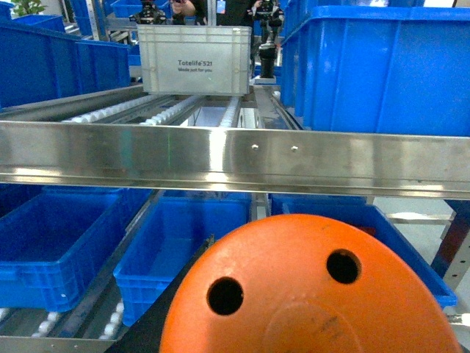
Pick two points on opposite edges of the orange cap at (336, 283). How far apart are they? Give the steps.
True span ≈ 5.9 cm
Endpoints: (181, 283), (424, 283)
Span in the image = 424 − 181 = 243 px
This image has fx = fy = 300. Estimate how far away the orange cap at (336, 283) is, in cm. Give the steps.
Depth = focal length × true span ÷ span in the image = 300 × 5.9 ÷ 243 = 7.3 cm
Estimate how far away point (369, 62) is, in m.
0.386
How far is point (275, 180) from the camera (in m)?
0.448
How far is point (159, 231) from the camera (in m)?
1.068
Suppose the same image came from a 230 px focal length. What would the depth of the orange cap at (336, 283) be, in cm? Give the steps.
Depth = focal length × true span ÷ span in the image = 230 × 5.9 ÷ 243 = 5.6 cm
